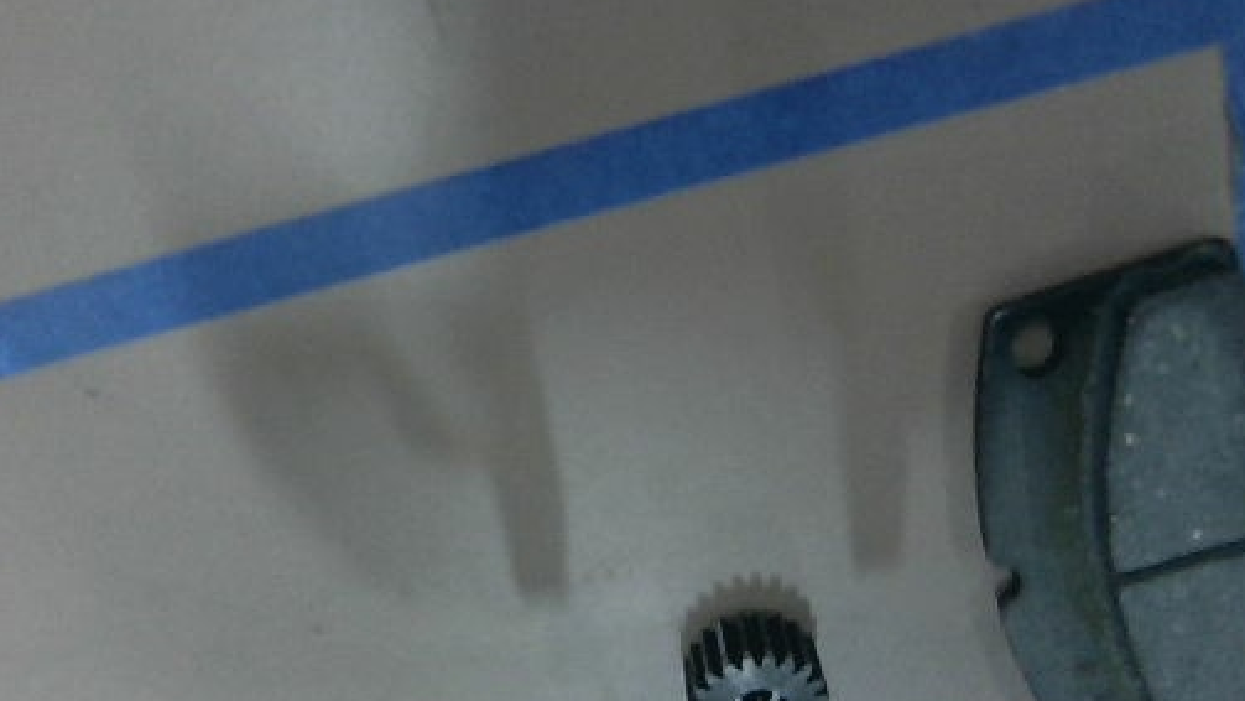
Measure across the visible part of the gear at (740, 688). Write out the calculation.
Real size ≈ 2.1 cm
Opposite edges: (689, 695), (822, 679)
Size in the image = √((822 − 689)² + (695 − 679)²) = 134 px
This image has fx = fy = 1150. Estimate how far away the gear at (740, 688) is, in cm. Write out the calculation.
Depth = focal length × real size ÷ size in the image = 1150 × 2.1 ÷ 134 = 18.0 cm
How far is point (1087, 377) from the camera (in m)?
0.16
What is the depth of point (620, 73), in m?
0.14
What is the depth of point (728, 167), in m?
0.15
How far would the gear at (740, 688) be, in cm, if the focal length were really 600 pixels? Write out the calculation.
Depth = focal length × real size ÷ size in the image = 600 × 2.1 ÷ 134 = 9.4 cm
